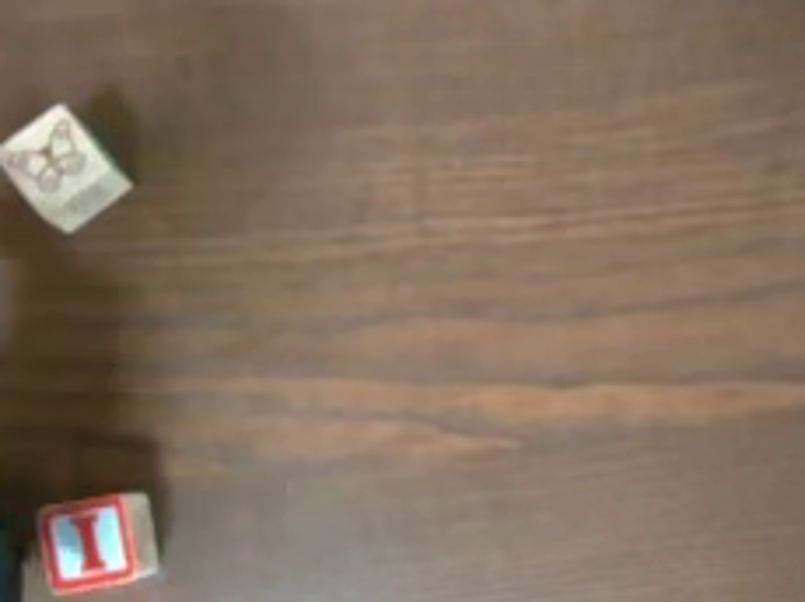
how wide the block at <64, 176> is? Spell it out.
Answer:
Four centimetres
What depth does the camera see the block at <64, 176> at? Spell it out.
Answer:
Forty centimetres
